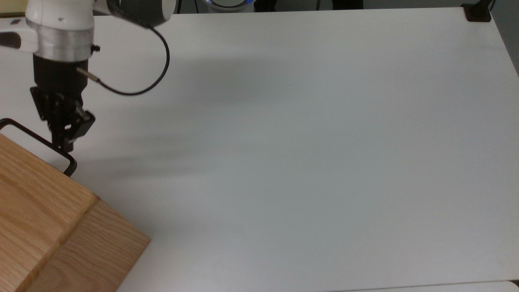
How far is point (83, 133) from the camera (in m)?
0.60
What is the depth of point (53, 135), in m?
0.62
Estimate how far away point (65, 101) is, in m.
0.56
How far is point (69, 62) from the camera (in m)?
0.53
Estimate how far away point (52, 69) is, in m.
0.52
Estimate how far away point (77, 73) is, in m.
0.55
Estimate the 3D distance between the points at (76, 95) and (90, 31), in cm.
10.4
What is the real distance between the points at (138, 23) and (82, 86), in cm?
13.2
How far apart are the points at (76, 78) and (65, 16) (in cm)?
9.5
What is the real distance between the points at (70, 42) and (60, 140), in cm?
18.5
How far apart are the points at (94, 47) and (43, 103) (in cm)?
15.1
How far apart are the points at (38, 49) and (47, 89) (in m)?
0.06
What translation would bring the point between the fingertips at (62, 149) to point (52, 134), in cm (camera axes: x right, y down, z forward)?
-0.5, -2.6, -2.1
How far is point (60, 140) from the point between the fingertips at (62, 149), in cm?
3.5
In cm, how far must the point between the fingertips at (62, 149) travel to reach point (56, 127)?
4.2
